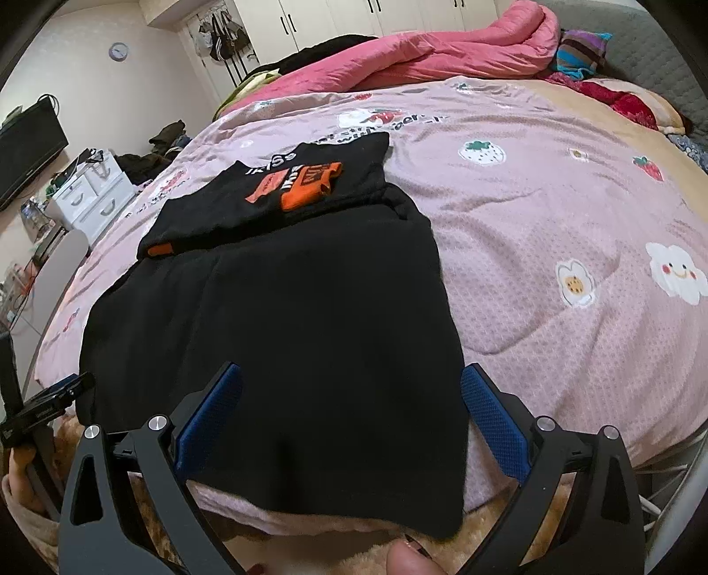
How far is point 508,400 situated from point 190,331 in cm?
21.9

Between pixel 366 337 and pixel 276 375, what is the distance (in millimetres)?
57

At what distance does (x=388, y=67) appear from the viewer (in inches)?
28.96

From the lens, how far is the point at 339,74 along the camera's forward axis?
683mm

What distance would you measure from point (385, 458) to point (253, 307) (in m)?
0.131

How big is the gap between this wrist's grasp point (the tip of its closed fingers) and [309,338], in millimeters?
38

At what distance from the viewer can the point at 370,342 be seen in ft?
0.464

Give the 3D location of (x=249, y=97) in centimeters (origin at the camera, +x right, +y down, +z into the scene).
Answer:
(-41.6, -78.5, 84.0)

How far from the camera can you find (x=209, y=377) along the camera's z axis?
16.1 centimetres

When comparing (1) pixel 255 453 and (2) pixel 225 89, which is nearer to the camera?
(1) pixel 255 453

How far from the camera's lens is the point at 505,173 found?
24.2cm

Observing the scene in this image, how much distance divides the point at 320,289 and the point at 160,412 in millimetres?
161

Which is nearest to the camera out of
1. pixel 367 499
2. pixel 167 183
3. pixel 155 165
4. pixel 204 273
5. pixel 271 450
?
pixel 367 499

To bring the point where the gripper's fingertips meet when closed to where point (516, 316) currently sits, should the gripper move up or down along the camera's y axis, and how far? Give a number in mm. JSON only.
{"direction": "up", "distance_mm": 23}

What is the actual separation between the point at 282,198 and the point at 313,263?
13.2 cm

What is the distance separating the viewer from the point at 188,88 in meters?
2.069

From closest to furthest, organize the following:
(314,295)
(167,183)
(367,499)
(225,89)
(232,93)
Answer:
(367,499)
(314,295)
(167,183)
(232,93)
(225,89)

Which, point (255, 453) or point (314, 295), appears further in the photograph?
point (314, 295)

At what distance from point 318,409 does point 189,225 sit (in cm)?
30.3

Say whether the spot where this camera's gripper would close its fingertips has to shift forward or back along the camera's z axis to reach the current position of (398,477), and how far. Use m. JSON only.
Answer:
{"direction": "back", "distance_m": 0.026}

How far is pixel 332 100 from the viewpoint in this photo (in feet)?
2.249

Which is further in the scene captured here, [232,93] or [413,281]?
[232,93]

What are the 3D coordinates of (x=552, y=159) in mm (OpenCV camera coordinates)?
(252, -164, 241)

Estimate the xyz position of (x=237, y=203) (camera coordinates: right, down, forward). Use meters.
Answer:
(-0.149, -0.112, 0.317)

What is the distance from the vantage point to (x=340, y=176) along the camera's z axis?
291 millimetres

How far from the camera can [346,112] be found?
0.542m

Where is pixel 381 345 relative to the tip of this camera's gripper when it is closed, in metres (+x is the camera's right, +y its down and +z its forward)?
(0.014, -0.008, 0.009)
